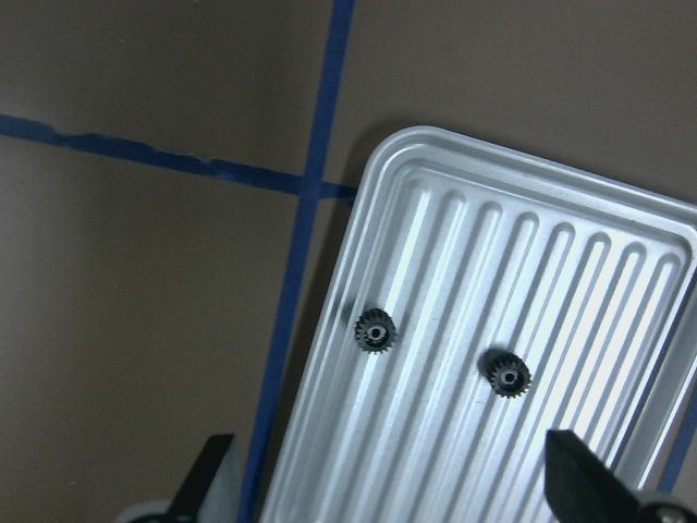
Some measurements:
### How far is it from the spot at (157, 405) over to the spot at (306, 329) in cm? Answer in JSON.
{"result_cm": 9.5}

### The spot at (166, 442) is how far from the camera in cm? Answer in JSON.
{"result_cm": 28.5}

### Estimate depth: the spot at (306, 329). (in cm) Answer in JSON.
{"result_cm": 27.3}

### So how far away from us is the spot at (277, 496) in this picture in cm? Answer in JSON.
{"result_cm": 28.6}

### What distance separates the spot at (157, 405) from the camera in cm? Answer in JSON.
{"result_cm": 28.0}

